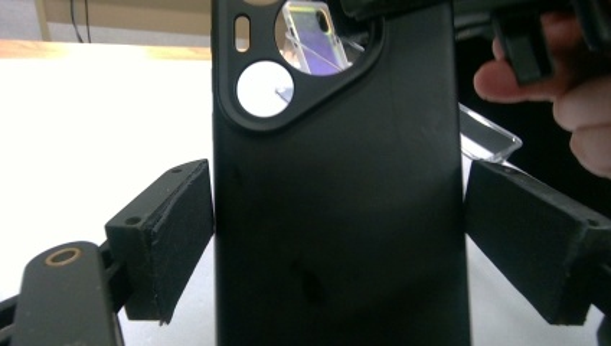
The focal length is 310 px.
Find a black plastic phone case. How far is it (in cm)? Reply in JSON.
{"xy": [342, 265], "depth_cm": 8.5}
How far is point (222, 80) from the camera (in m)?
0.096
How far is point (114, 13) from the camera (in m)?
1.335
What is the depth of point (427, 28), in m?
0.095
